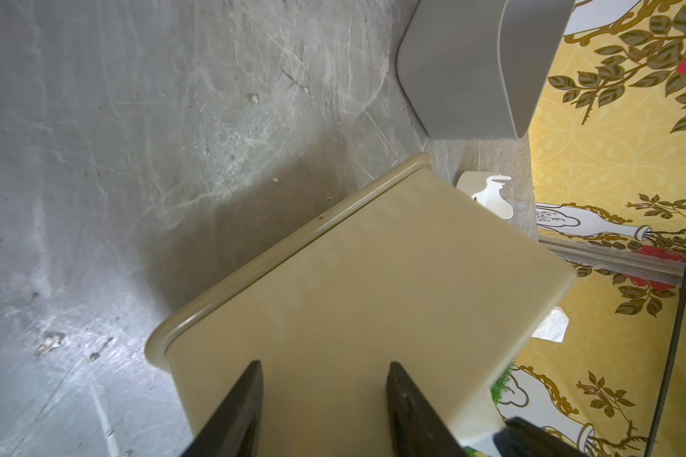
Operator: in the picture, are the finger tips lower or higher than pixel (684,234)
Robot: Lower.
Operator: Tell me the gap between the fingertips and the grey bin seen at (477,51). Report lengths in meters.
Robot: 0.222 m.
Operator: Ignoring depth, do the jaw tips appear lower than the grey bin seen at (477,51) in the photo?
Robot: Yes.
